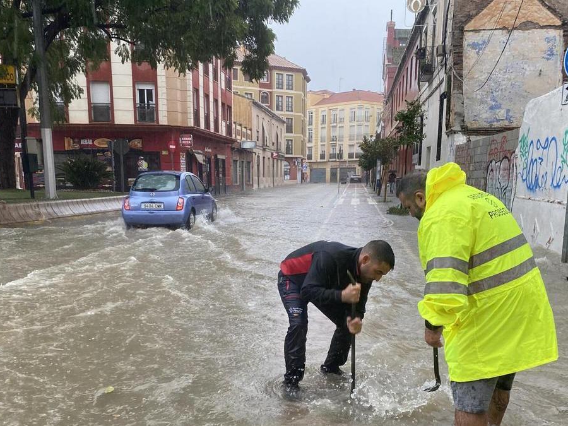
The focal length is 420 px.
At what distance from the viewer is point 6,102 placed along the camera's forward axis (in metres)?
12.9

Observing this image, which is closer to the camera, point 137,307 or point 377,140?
point 137,307

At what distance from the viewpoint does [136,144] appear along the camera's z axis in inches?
991

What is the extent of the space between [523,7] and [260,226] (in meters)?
10.8

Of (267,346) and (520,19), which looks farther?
(520,19)

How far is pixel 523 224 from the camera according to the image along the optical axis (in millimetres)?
8411

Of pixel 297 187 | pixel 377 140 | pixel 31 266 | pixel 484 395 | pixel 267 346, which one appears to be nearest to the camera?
pixel 484 395

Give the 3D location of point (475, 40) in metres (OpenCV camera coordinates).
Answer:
(6.24, -5.63, 13.82)

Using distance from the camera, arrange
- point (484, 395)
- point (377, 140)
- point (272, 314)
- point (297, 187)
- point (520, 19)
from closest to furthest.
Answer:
point (484, 395) → point (272, 314) → point (520, 19) → point (377, 140) → point (297, 187)

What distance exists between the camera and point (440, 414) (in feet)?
9.45

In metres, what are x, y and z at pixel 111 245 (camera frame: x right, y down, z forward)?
(-3.50, 0.65, 8.54)

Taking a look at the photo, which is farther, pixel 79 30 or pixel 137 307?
pixel 79 30

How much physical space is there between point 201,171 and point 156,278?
23458mm

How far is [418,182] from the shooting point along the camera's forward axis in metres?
2.26

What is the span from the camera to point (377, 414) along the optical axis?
2.87 metres

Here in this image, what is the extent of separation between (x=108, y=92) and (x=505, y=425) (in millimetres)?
26447

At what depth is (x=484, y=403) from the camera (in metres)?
2.00

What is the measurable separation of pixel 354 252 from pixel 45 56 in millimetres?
14398

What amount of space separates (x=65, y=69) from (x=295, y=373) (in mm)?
18282

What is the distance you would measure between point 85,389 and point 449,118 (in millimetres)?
14221

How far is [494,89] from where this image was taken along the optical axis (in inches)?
542

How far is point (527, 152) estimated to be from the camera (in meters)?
8.28

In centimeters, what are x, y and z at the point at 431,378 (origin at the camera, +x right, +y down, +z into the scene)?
(119, 133, 340)
